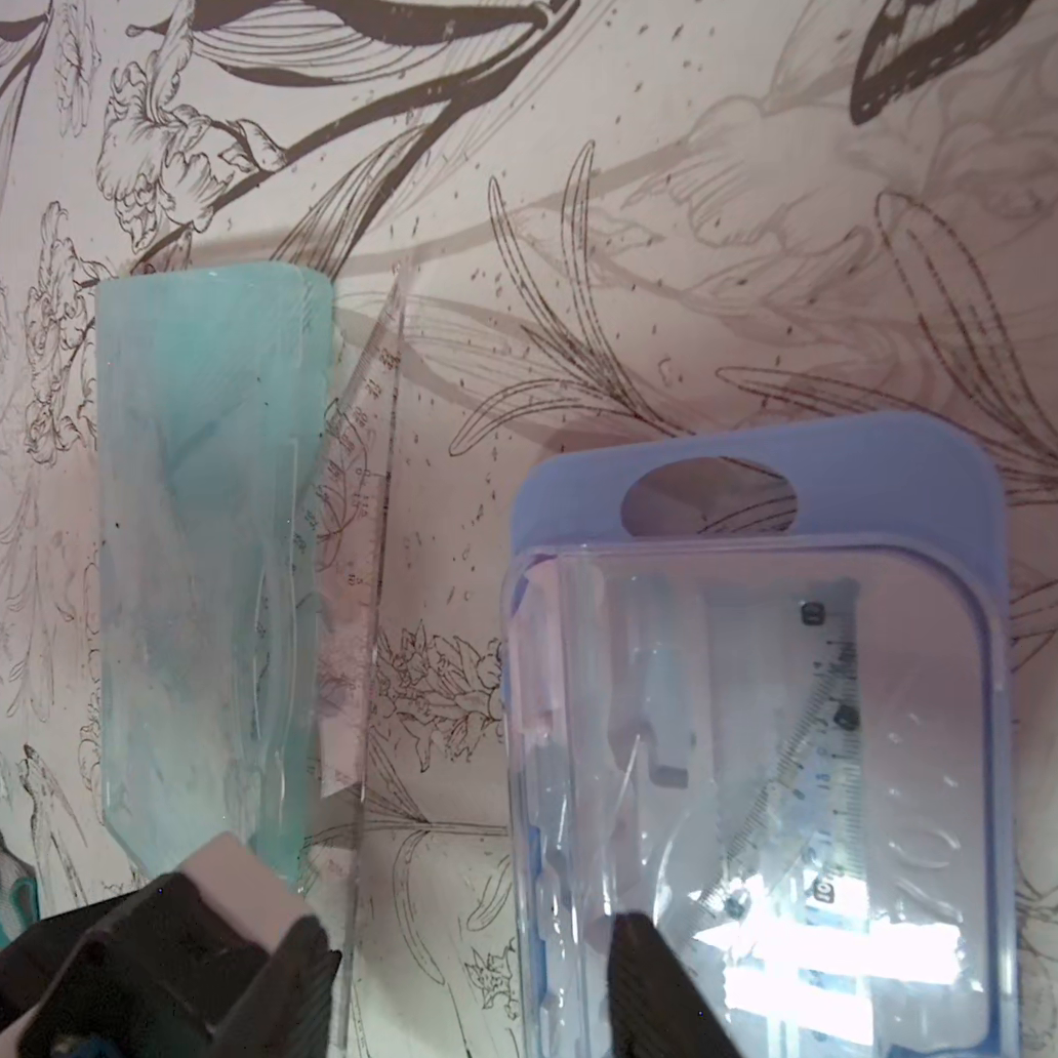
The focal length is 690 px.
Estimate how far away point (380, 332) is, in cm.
22.6
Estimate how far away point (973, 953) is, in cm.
12.1
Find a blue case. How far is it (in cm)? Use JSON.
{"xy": [761, 689], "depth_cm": 14.3}
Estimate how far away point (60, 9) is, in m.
0.36
